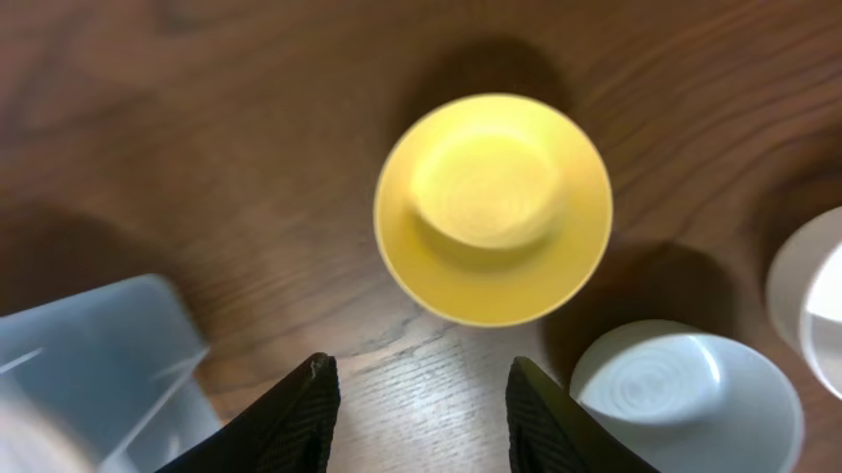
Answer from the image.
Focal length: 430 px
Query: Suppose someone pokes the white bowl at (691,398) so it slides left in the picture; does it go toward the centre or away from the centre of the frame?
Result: toward the centre
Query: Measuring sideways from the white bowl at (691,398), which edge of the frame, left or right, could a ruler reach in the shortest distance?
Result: right
